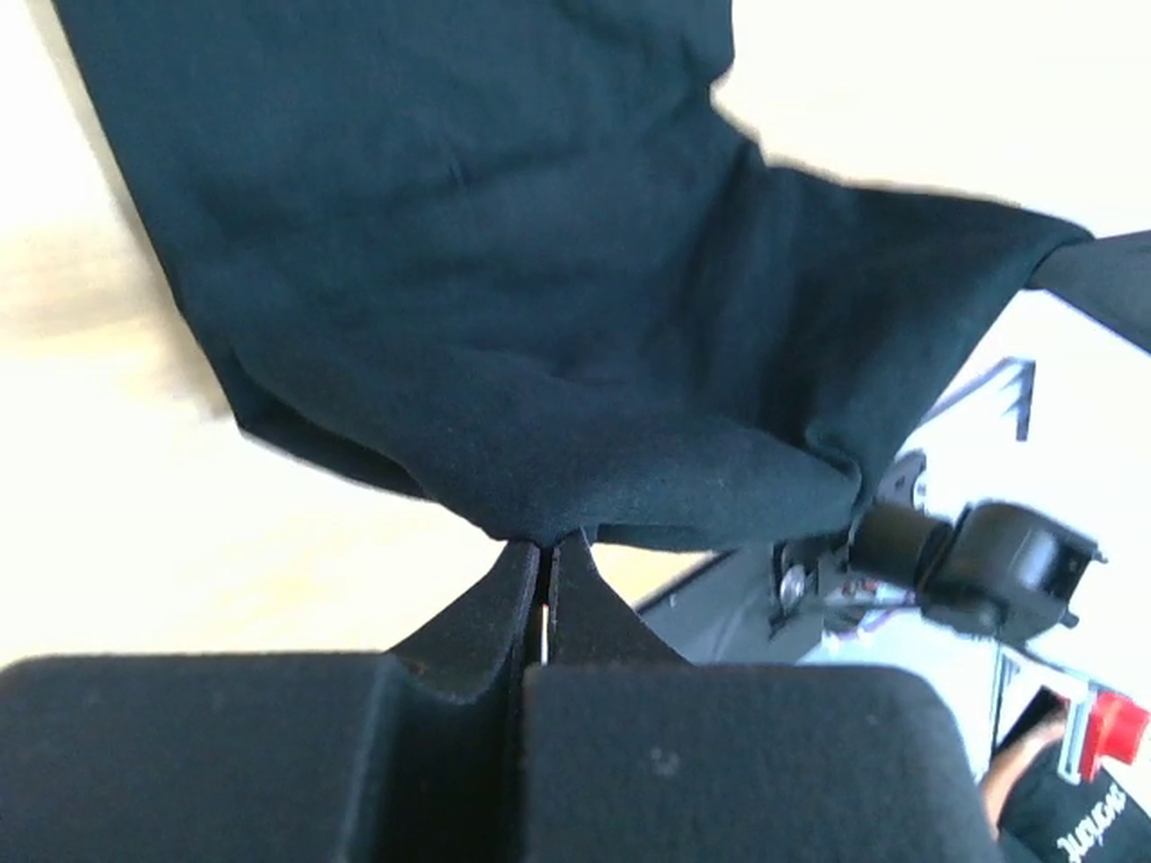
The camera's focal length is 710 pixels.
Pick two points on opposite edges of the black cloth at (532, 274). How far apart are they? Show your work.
True size ≈ 28.1 cm
Edges: (168, 274), (1031, 274)
Size in pixels = 1031 - 168 = 863 px
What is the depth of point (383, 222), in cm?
25.3
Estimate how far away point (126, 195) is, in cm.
20.9
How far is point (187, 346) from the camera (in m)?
0.229
